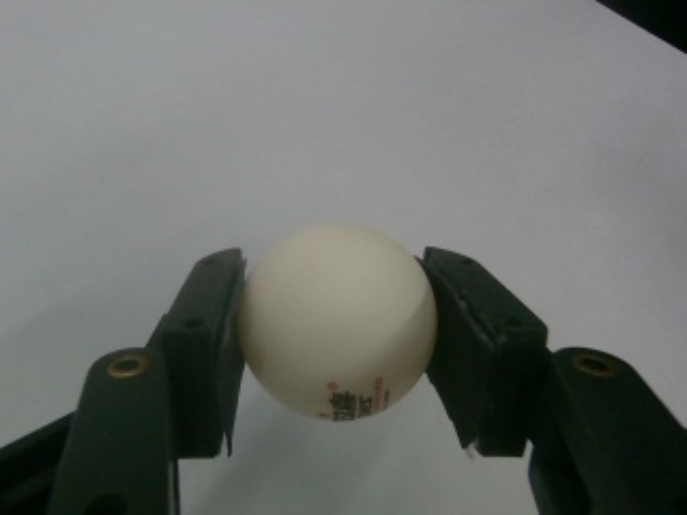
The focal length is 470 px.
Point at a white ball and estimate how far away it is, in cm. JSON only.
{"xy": [335, 316], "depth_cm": 6.6}
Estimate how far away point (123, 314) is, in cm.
15.4
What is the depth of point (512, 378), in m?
0.069
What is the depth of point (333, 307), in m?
0.067
